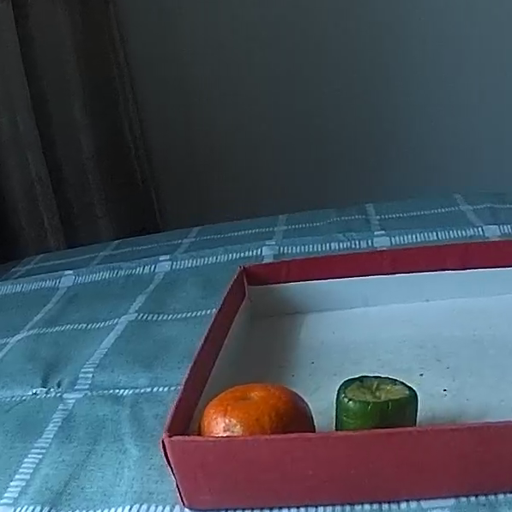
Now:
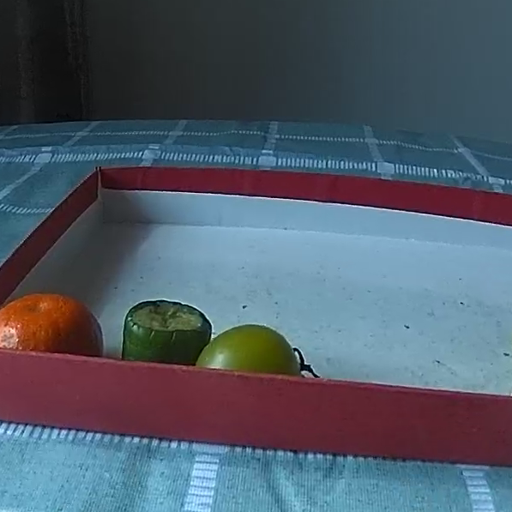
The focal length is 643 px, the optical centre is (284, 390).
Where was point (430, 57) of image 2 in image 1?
[484, 116]
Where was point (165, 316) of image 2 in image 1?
[372, 390]
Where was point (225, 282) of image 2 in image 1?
[394, 355]
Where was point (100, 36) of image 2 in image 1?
[163, 147]
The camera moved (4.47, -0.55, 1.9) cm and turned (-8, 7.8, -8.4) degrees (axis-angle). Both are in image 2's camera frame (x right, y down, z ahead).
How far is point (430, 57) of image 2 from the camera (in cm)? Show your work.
Match in image 1: (484, 116)
Lens distortion: too large to triangulate
Estimated depth ≈ 100.6 cm
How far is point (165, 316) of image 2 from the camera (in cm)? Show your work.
Match in image 1: (372, 390)
Lens distortion: small
With the camera's turn undone = (372, 390) rotated by (8, -7.8, 8.4) degrees = (290, 307)
Disparity in x = 290 - 165 = 125 px
Pixels from centre = 290 - 284 = 6 px
Depth = (focal length * move right - pixels from centre * move ahead) / disparity = (643 * 4.47 - 6 * 1.9) / 125 = (2874.21 - 11.4) / 125 = 2862.81 / 125 = 22.9 cm
